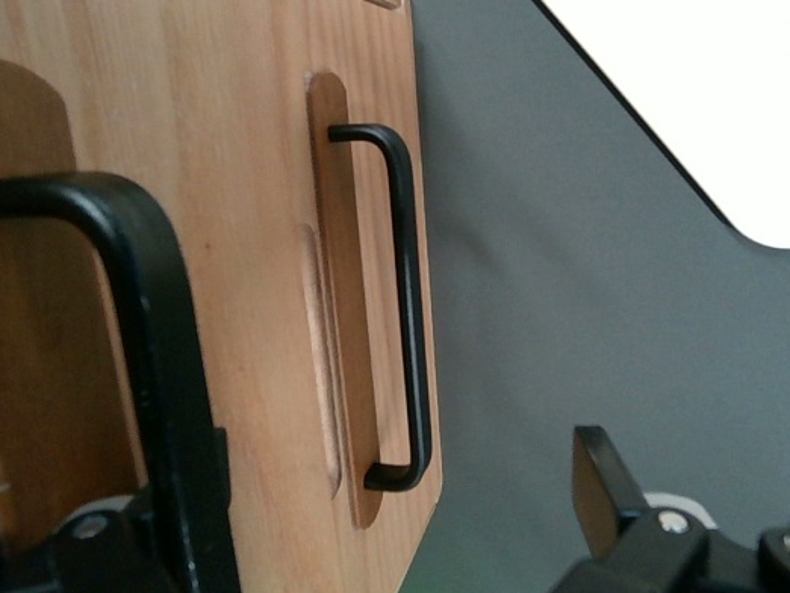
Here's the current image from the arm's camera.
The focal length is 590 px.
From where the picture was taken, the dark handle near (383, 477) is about 27.3 cm away.
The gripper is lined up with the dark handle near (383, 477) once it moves 1.4 cm left and 7.4 cm down.
